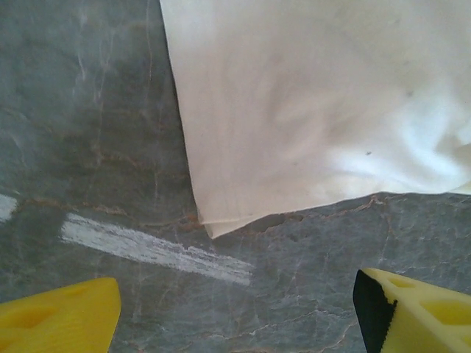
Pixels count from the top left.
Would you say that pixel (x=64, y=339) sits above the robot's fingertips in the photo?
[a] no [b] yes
[a] no
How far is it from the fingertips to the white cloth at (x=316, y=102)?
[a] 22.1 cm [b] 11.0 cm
[b] 11.0 cm
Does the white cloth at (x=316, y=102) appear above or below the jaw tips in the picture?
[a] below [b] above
[b] above
